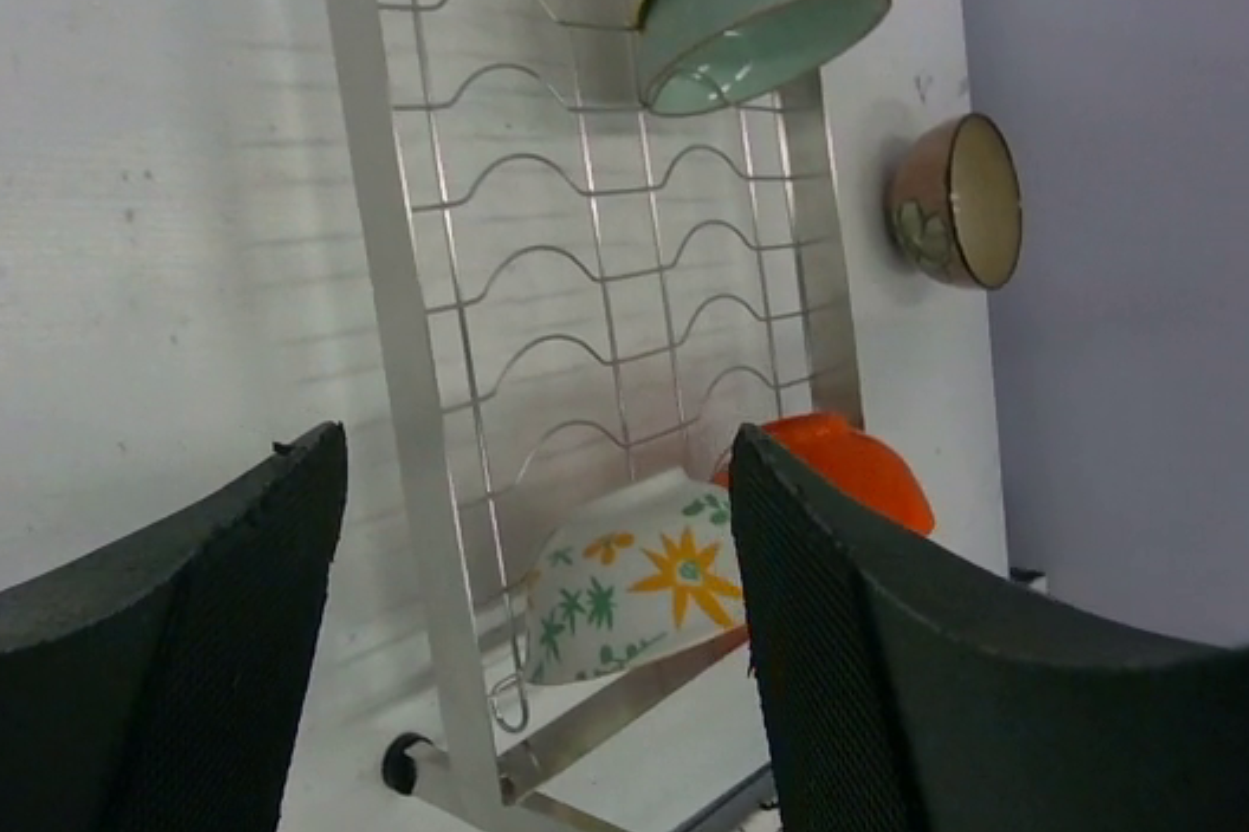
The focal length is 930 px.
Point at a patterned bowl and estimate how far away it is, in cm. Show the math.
Location: (646, 582)
Endpoints: (595, 505), (653, 657)
Span in the image = √((653 - 595)² + (657 - 505)²) = 163 px
Actual span ≈ 6.0 cm
Distance from the camera = focal length · actual span / span in the image = 930 · 6.0 / 163 = 34.2 cm
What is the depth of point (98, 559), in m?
0.092
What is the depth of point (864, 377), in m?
0.665
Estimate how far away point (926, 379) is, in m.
0.736
